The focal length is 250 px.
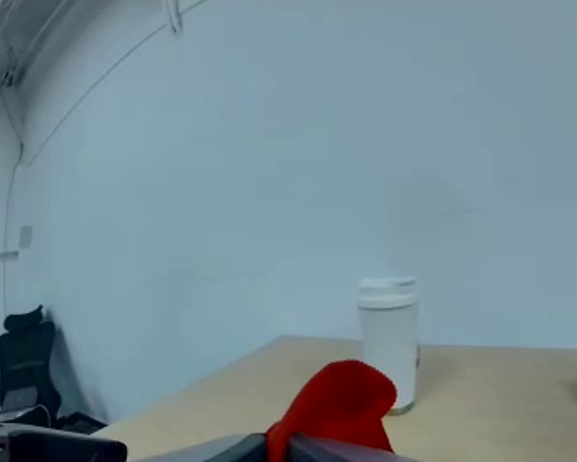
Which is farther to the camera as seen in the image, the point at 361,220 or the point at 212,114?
the point at 212,114

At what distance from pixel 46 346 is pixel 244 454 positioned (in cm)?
193.1

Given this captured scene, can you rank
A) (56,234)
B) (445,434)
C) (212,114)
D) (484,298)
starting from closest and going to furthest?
(445,434), (484,298), (212,114), (56,234)

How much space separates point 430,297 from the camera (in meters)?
0.620

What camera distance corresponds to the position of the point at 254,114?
821 millimetres

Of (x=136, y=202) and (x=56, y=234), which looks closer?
(x=136, y=202)

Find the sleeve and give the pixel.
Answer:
(334,393)

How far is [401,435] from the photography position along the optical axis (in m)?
0.238

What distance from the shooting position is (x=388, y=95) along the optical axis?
27.10 inches

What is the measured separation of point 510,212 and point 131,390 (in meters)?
1.726

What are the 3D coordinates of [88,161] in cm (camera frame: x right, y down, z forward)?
(-98.0, -40.8, 112.9)

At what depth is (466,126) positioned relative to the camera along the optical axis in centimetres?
61.7

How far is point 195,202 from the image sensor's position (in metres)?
0.888

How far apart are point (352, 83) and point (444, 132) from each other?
0.281 meters

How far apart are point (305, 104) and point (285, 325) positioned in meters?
0.673

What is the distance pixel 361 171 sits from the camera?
704 millimetres

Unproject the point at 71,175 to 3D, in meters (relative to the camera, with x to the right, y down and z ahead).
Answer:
(-1.154, -0.379, 1.185)

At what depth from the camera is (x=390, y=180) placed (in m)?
0.677
